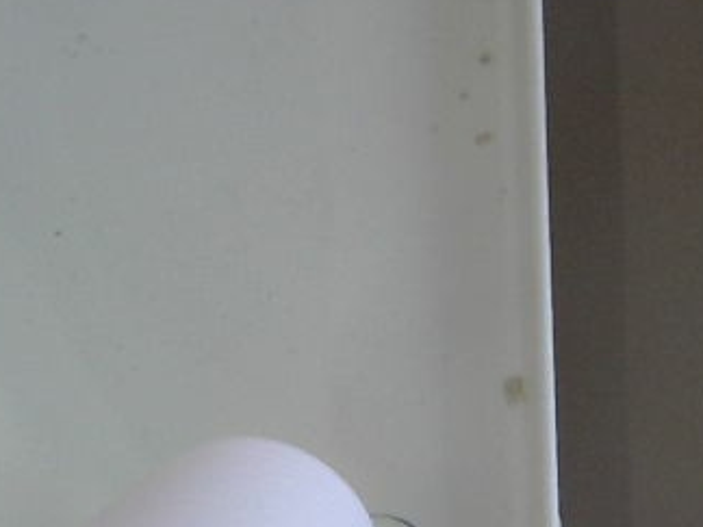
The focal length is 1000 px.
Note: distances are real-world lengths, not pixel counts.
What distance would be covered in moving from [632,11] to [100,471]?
0.169 meters

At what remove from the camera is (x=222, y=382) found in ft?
0.808

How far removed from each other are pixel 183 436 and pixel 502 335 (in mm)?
82

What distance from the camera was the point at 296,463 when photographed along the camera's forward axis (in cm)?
23.4

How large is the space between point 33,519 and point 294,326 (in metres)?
0.086

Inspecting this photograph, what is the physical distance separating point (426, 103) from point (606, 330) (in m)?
0.066

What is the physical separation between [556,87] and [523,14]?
0.060 ft

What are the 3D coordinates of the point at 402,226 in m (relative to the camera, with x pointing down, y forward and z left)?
(-0.009, 0.235, -0.012)

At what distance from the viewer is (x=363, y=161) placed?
0.235m

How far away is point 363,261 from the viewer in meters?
0.238

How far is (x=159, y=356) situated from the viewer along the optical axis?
9.77 inches

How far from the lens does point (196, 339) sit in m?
0.246

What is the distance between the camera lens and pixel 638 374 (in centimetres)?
23.2

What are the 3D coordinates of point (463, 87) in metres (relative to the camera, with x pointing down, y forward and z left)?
(-0.040, 0.230, -0.026)

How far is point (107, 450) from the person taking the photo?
0.830 feet

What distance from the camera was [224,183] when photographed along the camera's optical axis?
0.241m

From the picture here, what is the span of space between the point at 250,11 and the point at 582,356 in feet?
0.367

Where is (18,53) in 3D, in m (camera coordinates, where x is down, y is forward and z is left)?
(-0.052, 0.245, 0.083)
